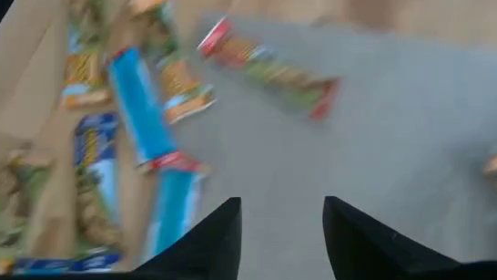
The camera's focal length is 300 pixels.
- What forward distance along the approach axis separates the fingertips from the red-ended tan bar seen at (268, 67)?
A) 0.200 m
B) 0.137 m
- A
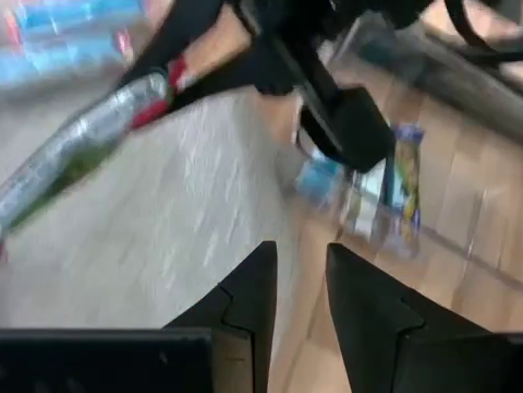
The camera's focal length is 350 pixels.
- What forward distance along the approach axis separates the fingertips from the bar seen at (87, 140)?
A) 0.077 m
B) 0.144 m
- A
